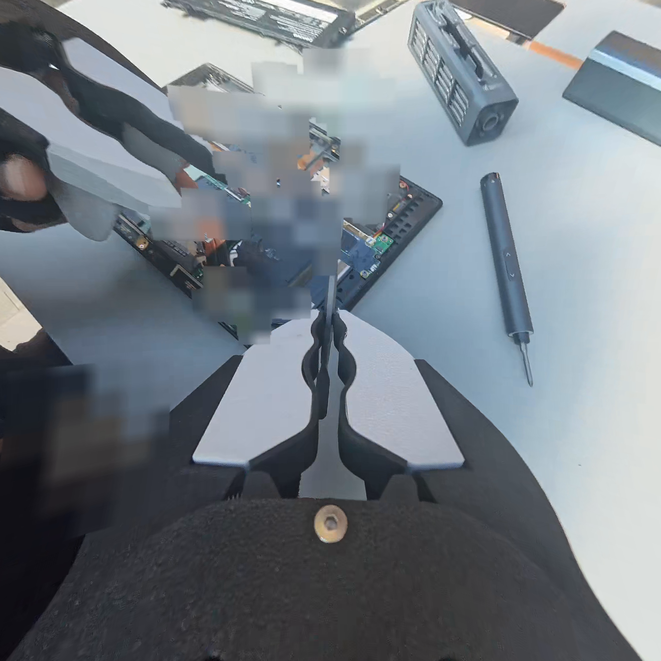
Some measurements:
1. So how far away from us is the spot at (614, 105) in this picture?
28.0cm
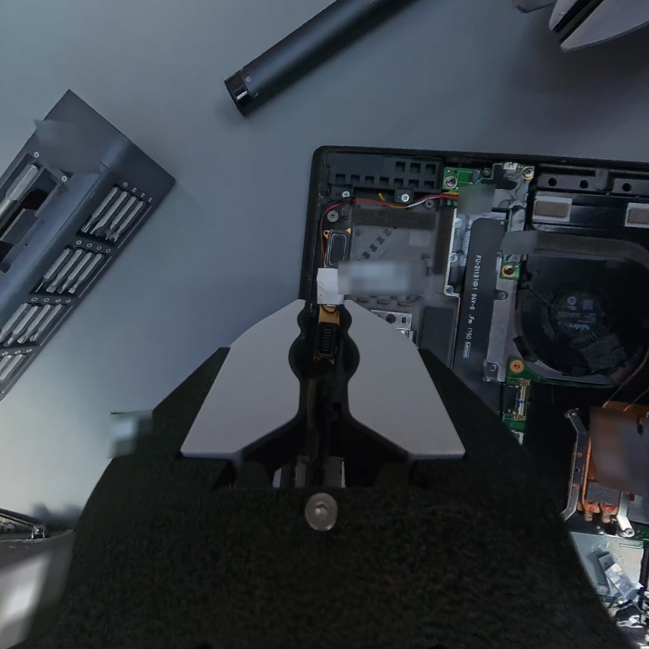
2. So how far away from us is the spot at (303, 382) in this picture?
14.8cm
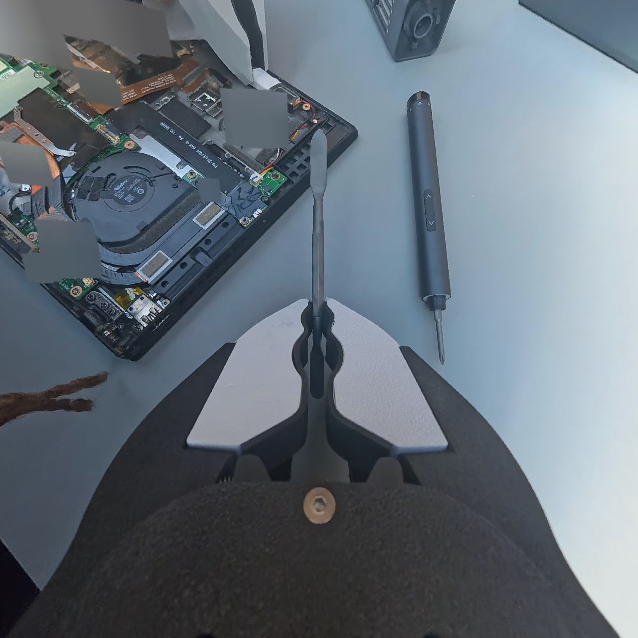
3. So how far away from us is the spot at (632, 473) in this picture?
14.7cm
